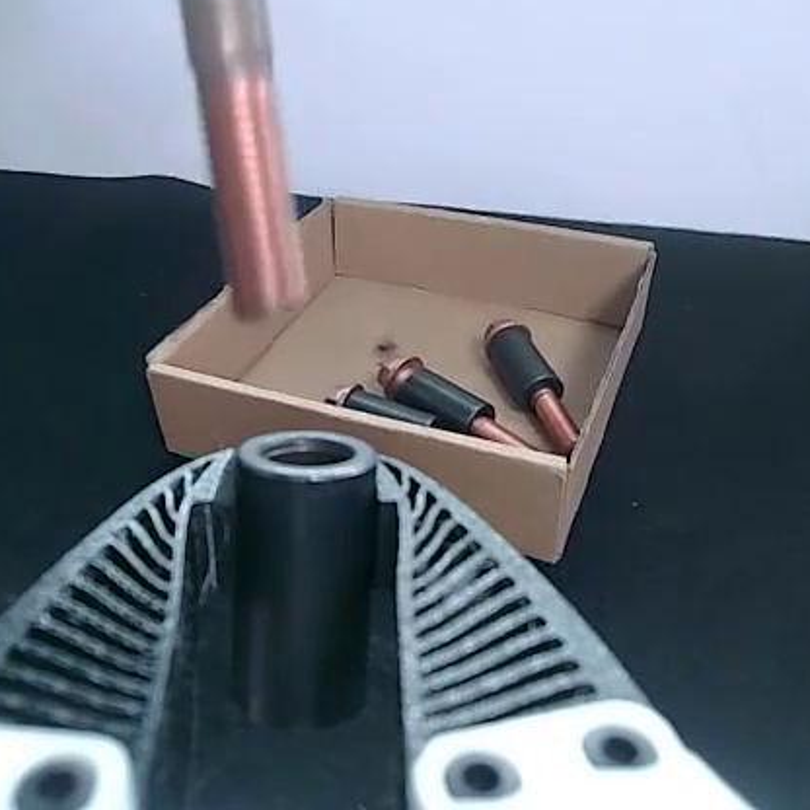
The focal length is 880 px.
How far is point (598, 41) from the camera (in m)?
0.447
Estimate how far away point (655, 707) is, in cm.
24.5
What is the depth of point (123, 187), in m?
0.595
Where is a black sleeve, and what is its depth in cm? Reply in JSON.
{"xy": [302, 604], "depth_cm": 12.0}
